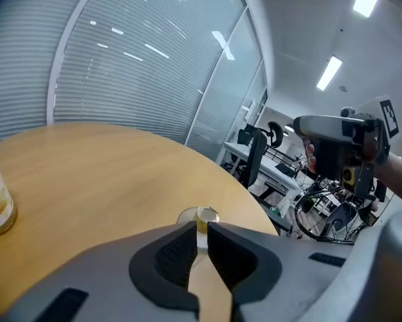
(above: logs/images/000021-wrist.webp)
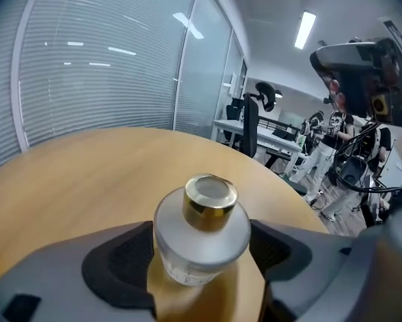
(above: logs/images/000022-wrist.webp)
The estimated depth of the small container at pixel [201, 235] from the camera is 0.056 meters.
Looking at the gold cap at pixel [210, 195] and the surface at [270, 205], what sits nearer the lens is the gold cap at pixel [210, 195].
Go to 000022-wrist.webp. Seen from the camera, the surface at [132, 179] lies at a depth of 0.199 meters.
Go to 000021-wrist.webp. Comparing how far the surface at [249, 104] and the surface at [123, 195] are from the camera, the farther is the surface at [249, 104].
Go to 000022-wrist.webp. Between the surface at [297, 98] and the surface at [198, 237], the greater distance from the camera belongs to the surface at [297, 98].
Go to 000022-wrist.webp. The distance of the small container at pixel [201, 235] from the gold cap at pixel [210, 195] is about 0.024 meters.
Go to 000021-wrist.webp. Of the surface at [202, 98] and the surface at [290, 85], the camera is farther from the surface at [290, 85].
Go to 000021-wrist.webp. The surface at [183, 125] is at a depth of 1.104 meters.
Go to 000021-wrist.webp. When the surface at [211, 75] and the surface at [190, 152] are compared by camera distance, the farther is the surface at [211, 75].
